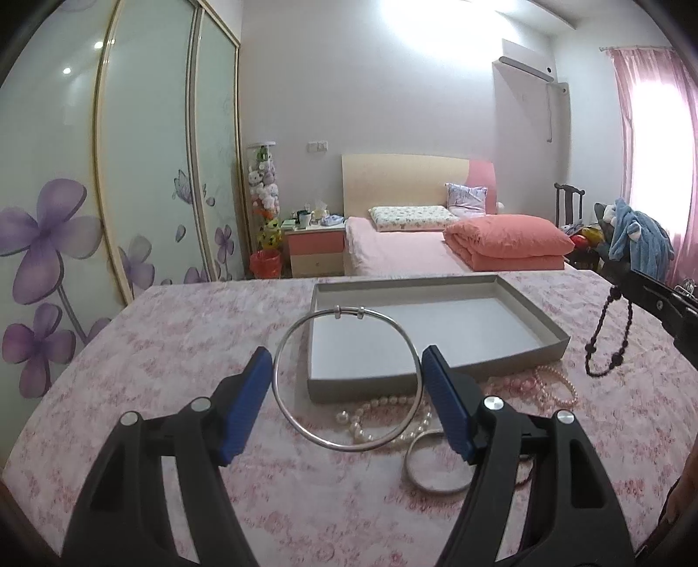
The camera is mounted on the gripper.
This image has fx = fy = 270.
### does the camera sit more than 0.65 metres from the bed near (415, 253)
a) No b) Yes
b

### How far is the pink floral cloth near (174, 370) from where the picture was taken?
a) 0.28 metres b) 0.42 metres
a

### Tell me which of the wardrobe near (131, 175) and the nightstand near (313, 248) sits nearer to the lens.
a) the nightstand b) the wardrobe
b

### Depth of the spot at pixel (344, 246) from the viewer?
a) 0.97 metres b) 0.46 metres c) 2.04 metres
c

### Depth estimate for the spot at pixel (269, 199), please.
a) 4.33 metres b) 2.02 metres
b

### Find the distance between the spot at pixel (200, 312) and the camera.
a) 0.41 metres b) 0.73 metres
a

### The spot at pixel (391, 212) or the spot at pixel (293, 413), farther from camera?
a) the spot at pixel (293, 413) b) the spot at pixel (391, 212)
b

